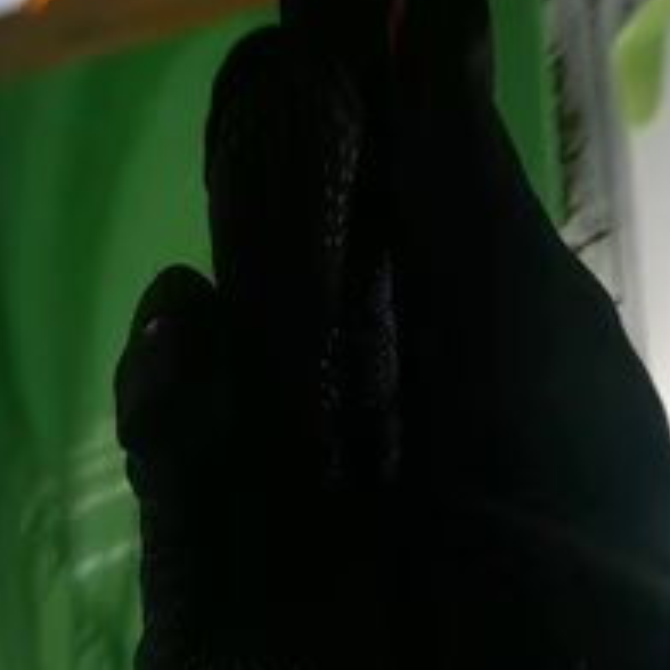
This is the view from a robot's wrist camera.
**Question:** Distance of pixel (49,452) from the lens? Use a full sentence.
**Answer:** Looking through the camera, pixel (49,452) is about 112.4 centimetres away.

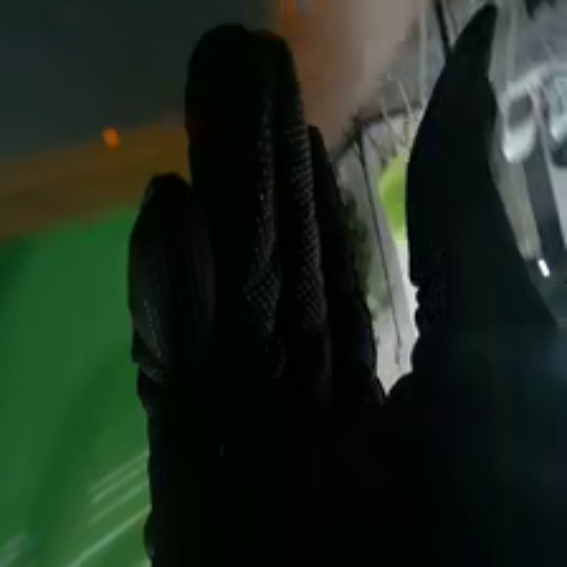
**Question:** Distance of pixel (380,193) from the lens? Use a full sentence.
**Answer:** Looking through the camera, pixel (380,193) is about 287.3 centimetres away.

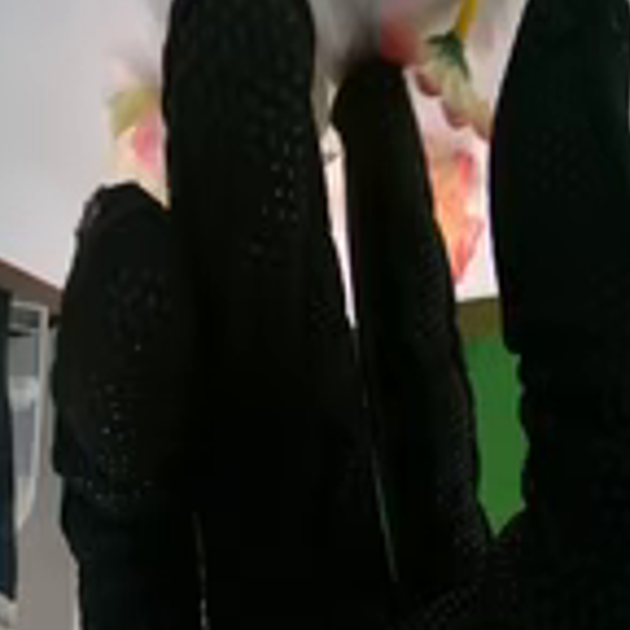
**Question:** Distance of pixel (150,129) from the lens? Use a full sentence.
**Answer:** Looking through the camera, pixel (150,129) is about 15.2 centimetres away.

